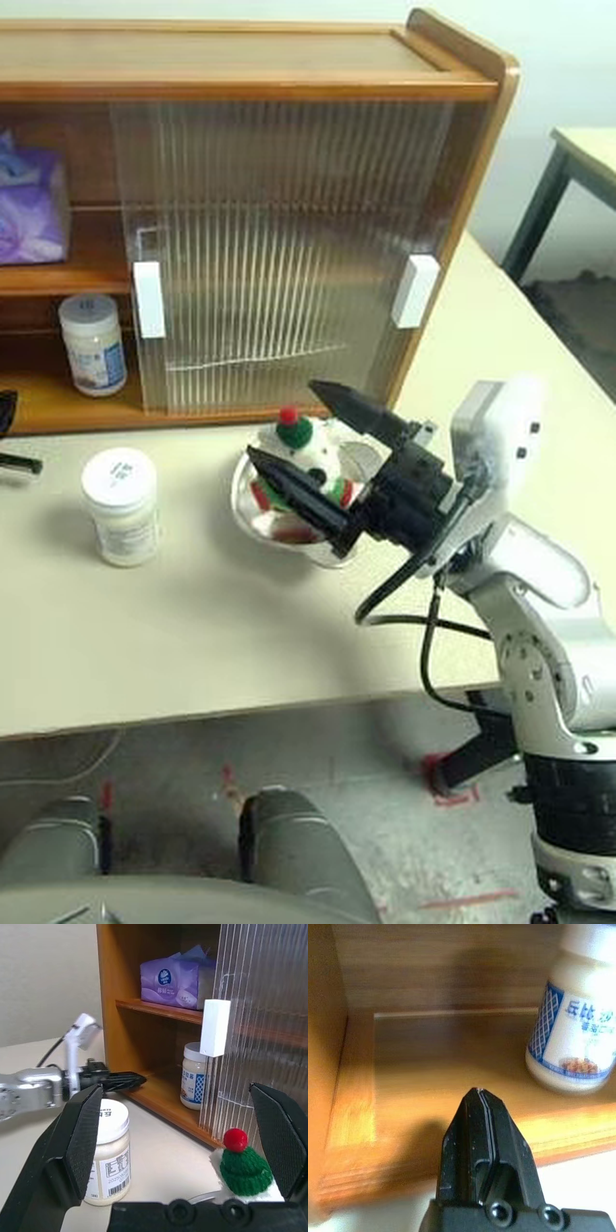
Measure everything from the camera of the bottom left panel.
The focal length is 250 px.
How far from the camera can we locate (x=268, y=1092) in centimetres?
9.6

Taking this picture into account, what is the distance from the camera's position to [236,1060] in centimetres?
26.0

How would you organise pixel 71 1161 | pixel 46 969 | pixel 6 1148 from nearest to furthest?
pixel 71 1161
pixel 6 1148
pixel 46 969

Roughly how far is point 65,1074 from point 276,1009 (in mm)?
269

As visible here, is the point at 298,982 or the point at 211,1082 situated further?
the point at 211,1082

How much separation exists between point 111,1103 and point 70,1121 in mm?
175

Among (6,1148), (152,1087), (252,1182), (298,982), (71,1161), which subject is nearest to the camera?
(71,1161)

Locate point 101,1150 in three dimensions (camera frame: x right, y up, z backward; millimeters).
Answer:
(-46, -64, -221)

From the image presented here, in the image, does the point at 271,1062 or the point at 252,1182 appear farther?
the point at 271,1062

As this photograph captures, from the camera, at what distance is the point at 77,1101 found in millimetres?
88

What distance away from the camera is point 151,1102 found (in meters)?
0.39

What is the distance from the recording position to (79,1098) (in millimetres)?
92

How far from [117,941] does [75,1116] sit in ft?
1.18

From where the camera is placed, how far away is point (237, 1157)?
0.15 m

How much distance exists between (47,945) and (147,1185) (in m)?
0.88

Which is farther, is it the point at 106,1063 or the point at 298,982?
the point at 106,1063

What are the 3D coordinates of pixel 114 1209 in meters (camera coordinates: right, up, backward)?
(-0.009, -0.031, -0.059)

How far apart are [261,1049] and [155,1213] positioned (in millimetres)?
213

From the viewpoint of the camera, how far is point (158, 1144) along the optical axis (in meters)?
0.33

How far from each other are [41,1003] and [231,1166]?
922mm

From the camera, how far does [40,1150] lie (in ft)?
0.23

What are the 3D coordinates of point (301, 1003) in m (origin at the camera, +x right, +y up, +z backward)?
(0.120, 0.061, -0.204)

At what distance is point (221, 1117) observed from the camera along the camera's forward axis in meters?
0.29
